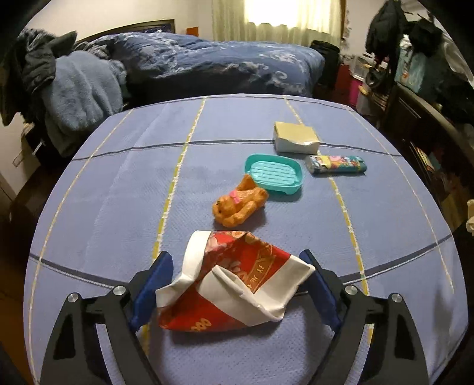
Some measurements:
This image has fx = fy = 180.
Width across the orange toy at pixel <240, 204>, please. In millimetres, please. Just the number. 22
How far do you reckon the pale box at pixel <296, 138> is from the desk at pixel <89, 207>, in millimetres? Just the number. 234
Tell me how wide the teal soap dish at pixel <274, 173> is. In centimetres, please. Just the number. 5.3
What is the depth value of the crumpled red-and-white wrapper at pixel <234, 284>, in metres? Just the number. 0.075
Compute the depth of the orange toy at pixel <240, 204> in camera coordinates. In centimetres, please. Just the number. 12.6
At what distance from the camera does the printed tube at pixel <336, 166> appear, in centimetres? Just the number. 16.7
